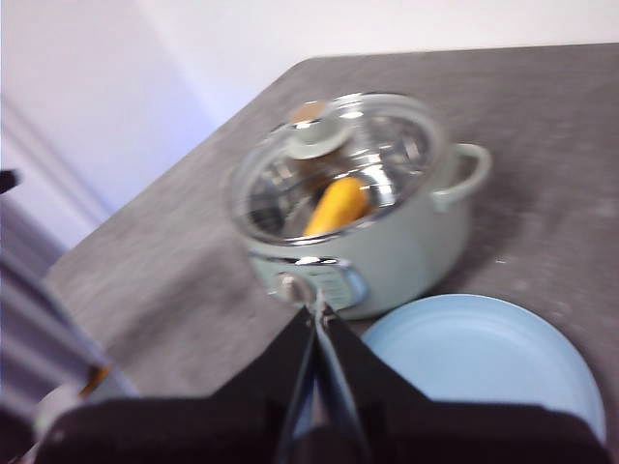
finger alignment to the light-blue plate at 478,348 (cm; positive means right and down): (14, 17)
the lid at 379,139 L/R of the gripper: right
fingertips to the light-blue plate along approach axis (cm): 21
